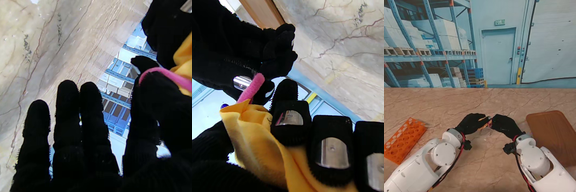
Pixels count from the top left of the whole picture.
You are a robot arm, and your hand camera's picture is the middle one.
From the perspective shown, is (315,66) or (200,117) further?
(200,117)

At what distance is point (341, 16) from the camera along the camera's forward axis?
17.8cm

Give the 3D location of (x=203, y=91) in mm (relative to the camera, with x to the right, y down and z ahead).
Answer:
(-492, -25, 892)

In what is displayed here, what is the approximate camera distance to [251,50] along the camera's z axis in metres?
0.17

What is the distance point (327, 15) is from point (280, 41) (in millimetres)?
95

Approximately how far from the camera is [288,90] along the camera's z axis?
0.465 feet

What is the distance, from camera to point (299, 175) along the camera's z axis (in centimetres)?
7.8

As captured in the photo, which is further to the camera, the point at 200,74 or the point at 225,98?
the point at 225,98

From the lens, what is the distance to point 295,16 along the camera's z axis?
0.28m

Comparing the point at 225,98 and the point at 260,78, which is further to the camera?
the point at 225,98

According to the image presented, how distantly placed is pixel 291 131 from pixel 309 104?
452 millimetres

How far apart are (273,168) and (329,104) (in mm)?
445

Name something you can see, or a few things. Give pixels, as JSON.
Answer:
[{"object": "pink band", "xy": [251, 86]}, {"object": "brown tray", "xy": [262, 12]}]

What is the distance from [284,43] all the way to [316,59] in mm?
226

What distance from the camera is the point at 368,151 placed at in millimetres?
78

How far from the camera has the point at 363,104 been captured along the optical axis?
33.0 centimetres

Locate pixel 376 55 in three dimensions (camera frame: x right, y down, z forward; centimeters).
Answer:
(11.2, -5.1, 17.8)

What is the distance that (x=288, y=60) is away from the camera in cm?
15.4
